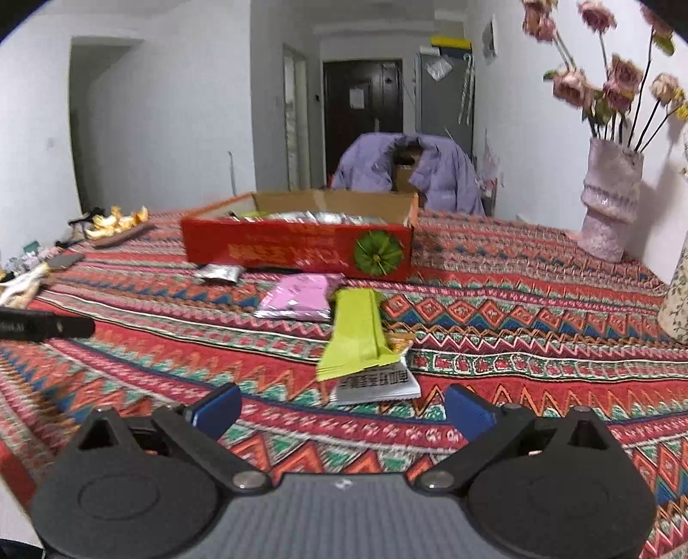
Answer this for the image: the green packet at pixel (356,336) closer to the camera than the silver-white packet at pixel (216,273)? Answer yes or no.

yes

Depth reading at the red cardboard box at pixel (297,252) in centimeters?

38.3 centimetres

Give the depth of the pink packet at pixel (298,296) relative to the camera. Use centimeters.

32.1 centimetres

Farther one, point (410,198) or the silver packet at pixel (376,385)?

point (410,198)

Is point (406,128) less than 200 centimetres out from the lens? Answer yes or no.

no

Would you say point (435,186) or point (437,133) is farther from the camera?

point (437,133)

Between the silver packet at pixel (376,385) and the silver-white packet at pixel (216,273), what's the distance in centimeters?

27.7 centimetres

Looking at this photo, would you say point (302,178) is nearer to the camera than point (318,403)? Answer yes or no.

no

